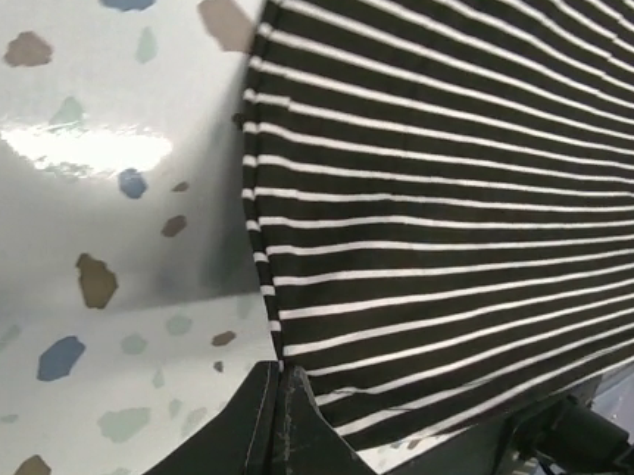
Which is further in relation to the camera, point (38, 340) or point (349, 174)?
point (349, 174)

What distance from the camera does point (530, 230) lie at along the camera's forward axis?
0.308 metres

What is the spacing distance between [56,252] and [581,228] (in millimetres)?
300

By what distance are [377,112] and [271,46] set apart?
52 mm

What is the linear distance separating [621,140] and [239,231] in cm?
28.1

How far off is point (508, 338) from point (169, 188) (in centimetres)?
20.8

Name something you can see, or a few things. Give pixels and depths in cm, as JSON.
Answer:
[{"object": "striped cloth", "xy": [464, 169], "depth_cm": 25.6}]

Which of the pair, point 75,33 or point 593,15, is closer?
point 75,33

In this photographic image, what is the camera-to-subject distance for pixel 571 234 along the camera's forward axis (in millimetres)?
339

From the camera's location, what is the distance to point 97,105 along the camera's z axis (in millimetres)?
146

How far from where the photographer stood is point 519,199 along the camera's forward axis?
0.295 metres

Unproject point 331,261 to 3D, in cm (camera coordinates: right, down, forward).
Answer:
(0.5, 0.9, 21.5)

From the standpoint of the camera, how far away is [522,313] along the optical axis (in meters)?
0.311

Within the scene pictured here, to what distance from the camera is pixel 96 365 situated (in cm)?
17.6

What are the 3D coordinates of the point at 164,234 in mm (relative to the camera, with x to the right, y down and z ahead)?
(-47, -1, 175)

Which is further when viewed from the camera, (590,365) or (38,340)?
(590,365)

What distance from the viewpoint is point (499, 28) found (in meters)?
0.239

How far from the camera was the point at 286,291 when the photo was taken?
0.205 meters
